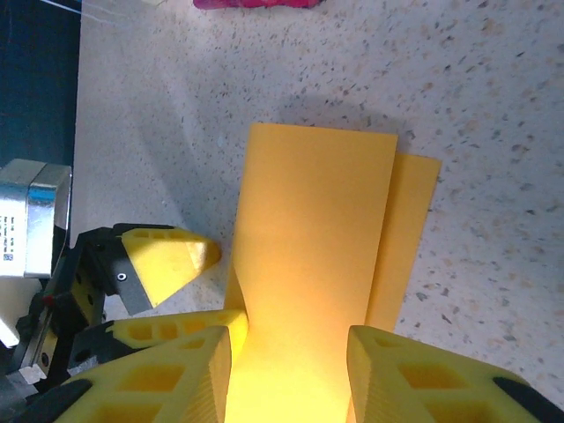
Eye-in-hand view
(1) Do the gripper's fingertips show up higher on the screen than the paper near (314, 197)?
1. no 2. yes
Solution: 1
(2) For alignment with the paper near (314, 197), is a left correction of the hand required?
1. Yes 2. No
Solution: 2
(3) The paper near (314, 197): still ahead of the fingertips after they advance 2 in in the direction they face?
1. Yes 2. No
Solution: 1
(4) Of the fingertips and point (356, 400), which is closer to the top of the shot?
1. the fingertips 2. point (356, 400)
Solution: 1
